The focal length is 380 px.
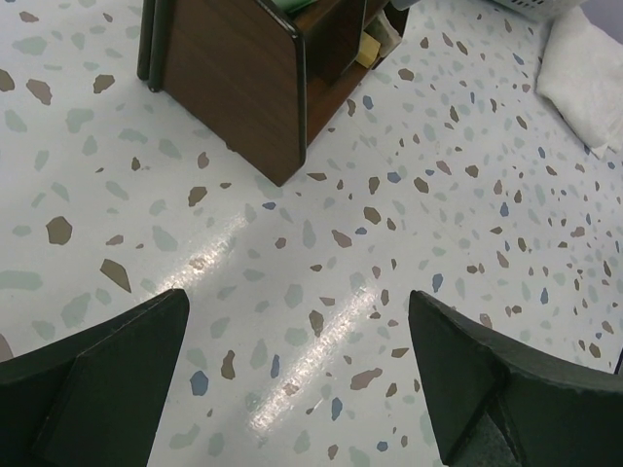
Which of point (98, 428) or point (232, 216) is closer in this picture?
point (98, 428)

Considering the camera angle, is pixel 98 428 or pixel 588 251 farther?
pixel 588 251

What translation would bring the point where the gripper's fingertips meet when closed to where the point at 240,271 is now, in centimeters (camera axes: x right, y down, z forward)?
(-4.9, 0.2, 13.6)

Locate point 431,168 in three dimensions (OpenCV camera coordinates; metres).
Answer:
(0.117, -0.070, 0.390)

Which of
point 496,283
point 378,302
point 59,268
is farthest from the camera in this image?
point 496,283

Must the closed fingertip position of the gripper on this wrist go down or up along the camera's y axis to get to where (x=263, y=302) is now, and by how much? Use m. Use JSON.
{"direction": "down", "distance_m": 0.025}

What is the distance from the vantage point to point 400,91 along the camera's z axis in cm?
40.1

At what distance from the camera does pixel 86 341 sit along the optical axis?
0.091 meters

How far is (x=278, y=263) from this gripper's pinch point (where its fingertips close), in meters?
0.151

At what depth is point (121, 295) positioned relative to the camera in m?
0.248

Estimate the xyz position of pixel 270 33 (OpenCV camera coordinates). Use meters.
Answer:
(-0.025, -0.105, 0.196)

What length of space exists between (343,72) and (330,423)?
0.876 ft

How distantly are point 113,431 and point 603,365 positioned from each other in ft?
1.639

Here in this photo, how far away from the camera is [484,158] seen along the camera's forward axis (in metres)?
0.427

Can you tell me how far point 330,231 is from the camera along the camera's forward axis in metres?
0.324

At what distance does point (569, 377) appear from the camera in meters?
0.069

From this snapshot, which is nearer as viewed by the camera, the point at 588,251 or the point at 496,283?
the point at 496,283

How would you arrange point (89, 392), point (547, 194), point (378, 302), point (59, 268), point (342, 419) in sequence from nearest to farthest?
1. point (89, 392)
2. point (59, 268)
3. point (342, 419)
4. point (378, 302)
5. point (547, 194)

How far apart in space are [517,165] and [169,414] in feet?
1.441

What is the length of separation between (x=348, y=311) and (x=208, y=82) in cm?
20.1

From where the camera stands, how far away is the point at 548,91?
0.492m

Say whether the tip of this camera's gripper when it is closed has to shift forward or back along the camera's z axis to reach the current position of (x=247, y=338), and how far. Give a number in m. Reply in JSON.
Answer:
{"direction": "forward", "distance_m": 0.125}

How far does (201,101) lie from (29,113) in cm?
11.3

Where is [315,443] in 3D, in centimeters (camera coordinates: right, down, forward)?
(-0.1, 15.0, 27.3)

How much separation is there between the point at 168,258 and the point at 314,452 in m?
0.174

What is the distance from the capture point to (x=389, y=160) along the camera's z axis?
370 mm

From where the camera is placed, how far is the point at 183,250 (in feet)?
0.890
